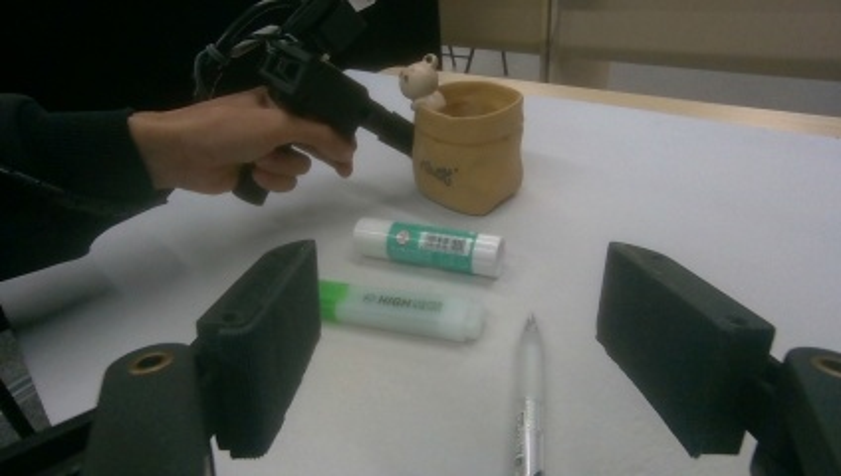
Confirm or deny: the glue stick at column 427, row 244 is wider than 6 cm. no
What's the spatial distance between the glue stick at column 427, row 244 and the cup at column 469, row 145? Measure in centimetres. It's about 7.4 cm.
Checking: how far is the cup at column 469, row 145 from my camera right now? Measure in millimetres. I'd say 287 mm.
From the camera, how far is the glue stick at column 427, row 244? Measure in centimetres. About 26.6 cm.
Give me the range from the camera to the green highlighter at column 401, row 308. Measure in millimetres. I'd estimate 235 mm.
